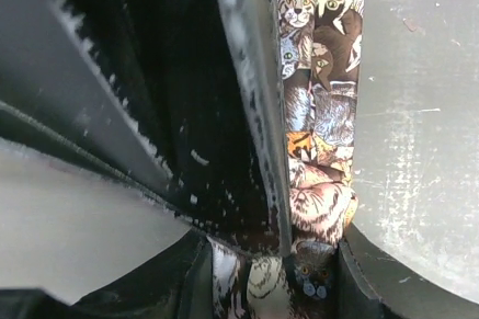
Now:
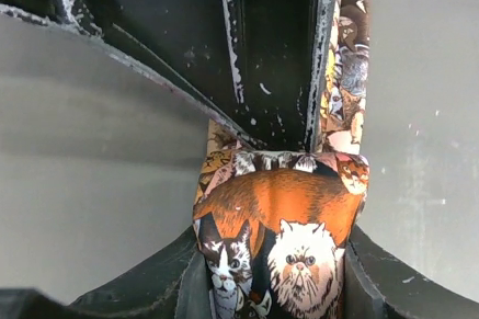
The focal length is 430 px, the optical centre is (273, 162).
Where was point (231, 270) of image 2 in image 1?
moved
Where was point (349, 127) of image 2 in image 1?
moved
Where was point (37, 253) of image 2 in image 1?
[32, 184]
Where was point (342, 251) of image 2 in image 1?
moved
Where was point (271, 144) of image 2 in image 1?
moved
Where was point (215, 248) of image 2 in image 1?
moved
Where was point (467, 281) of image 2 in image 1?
[455, 191]
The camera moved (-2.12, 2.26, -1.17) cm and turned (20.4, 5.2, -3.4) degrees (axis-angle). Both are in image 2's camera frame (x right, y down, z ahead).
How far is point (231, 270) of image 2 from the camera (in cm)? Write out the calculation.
Same point in image 1: it moved, so can't triangulate
Estimated depth ≈ 10.2 cm
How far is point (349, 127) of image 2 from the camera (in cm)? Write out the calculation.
Same point in image 1: it moved, so can't triangulate
Estimated depth ≈ 12.7 cm
